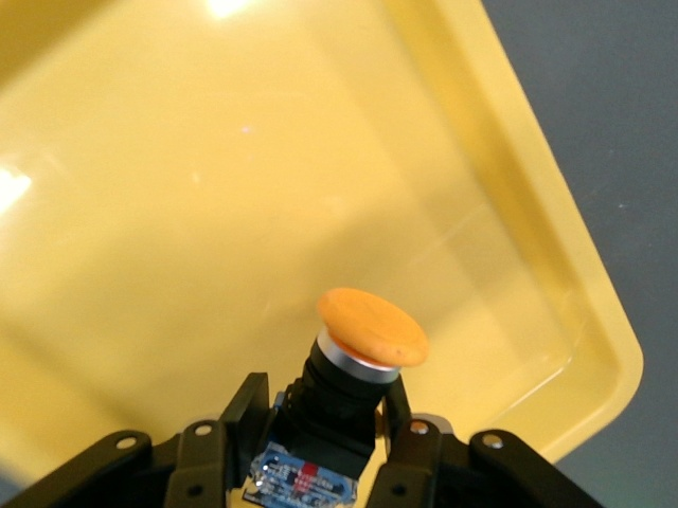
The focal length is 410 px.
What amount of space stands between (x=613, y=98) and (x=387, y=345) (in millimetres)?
182

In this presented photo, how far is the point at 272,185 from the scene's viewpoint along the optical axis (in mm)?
183

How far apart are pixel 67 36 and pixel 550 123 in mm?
212

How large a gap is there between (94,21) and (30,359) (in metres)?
0.15

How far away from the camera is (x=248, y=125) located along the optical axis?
173 mm

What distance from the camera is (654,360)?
0.27 meters

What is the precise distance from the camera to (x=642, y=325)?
0.26 m

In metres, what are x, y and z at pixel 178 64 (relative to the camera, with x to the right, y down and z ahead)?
(-0.065, -0.076, 0.161)

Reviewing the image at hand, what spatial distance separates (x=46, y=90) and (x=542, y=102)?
215 mm

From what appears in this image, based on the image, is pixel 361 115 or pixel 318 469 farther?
pixel 361 115

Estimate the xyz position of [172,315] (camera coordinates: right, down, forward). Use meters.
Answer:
(-0.080, 0.028, 0.193)

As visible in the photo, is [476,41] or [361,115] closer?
[476,41]

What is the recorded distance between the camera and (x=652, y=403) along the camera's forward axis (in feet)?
0.93

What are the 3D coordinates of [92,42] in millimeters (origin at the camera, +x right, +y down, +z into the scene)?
(-94, -80, 153)

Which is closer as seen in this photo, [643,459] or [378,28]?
[378,28]

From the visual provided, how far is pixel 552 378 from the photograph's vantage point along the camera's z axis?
0.25 m

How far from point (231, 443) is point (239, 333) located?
8.5cm

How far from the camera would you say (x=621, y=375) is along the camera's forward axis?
0.23 m

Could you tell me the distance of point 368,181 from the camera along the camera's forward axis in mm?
191

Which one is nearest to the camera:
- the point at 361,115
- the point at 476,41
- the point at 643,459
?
the point at 476,41

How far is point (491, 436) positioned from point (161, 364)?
15.7 centimetres

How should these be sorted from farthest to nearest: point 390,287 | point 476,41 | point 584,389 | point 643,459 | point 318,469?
point 643,459
point 584,389
point 390,287
point 476,41
point 318,469

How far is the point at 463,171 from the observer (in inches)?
7.84
